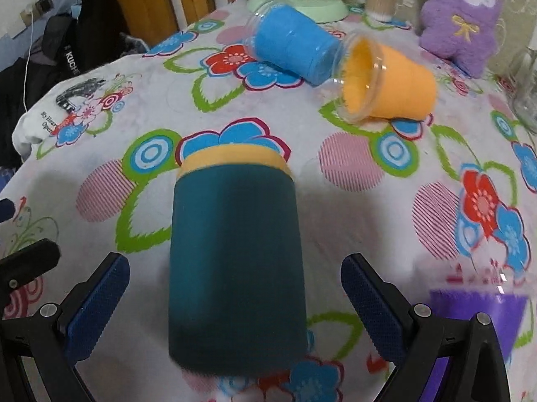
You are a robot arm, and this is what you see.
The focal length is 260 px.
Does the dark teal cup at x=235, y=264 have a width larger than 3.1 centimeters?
yes
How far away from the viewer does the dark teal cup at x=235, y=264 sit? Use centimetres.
9.9 centimeters
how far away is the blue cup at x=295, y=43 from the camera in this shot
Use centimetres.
20.1 centimeters
